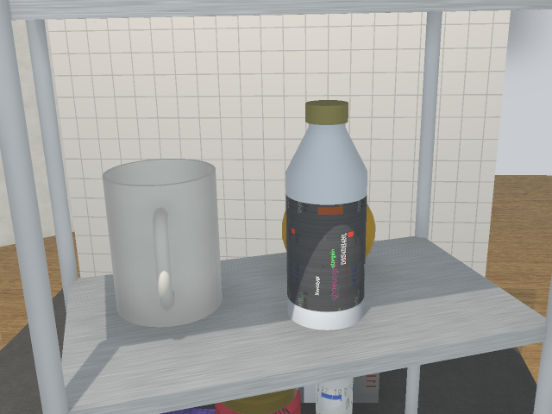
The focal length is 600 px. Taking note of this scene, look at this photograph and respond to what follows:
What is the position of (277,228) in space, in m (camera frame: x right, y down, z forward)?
(0.002, 0.040, 1.124)

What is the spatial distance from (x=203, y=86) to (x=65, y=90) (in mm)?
252

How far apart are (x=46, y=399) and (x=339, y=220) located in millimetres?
215

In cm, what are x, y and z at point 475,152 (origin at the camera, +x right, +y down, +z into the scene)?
(34.8, -9.5, 104.4)

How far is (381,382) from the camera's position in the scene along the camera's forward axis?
2.617 feet

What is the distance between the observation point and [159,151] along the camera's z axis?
110.1cm

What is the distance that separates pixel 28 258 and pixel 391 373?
613 millimetres

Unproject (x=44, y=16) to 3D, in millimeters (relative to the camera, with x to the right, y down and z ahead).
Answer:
(-112, -92, 290)

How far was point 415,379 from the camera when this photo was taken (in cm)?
66.9

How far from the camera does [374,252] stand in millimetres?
582

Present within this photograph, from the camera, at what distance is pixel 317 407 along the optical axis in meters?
0.709

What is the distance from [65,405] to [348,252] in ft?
0.678

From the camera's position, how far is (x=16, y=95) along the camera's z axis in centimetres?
29.3

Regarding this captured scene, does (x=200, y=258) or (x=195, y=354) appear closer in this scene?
(x=195, y=354)

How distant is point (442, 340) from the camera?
0.424 m

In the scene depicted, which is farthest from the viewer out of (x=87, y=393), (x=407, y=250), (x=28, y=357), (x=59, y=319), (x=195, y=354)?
(x=59, y=319)

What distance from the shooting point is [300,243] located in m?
0.427

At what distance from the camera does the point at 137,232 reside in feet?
1.403

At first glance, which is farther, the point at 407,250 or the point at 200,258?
the point at 407,250

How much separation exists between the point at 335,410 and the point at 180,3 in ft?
1.737

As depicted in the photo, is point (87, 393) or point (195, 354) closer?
point (87, 393)

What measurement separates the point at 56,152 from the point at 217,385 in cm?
24.4

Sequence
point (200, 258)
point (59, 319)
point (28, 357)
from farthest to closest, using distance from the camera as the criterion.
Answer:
point (59, 319)
point (28, 357)
point (200, 258)
